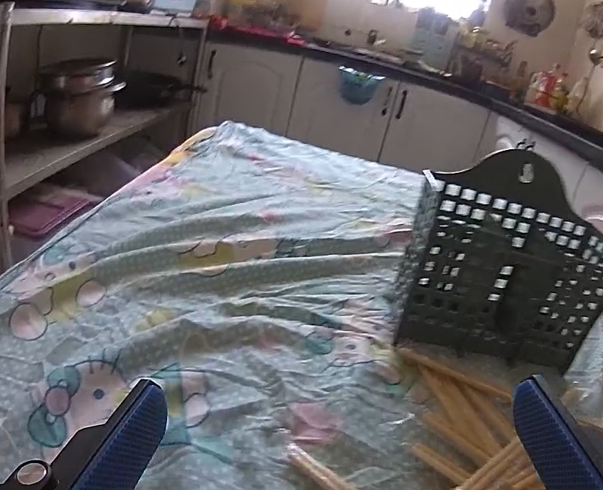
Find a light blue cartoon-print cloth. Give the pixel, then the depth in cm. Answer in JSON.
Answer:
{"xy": [169, 287], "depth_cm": 32.2}

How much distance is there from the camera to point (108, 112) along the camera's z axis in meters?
1.076

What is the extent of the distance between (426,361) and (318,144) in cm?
157.8

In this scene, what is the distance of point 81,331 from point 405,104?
1.652 m

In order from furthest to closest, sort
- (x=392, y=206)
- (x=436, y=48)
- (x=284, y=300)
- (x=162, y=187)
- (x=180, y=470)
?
(x=436, y=48)
(x=392, y=206)
(x=162, y=187)
(x=284, y=300)
(x=180, y=470)

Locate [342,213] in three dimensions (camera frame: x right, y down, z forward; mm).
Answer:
(50, -39, 524)

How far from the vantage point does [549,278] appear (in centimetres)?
28.3

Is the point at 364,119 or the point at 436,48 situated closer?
the point at 364,119

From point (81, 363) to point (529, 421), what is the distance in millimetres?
232

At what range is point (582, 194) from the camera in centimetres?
90.9

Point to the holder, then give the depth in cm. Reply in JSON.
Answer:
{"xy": [508, 280], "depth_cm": 29.2}

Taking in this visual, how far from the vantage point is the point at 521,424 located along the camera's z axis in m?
0.096

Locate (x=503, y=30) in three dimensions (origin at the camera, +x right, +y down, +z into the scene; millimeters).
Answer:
(1060, -1182, 1902)

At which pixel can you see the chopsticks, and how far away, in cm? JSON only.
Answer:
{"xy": [494, 474], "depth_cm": 19.8}

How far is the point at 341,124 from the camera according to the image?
173.8cm

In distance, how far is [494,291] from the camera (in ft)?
0.968

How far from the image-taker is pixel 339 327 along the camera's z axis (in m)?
0.321

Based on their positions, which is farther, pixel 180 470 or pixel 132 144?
pixel 132 144

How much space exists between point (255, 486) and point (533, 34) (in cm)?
246.9

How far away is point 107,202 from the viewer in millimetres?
427
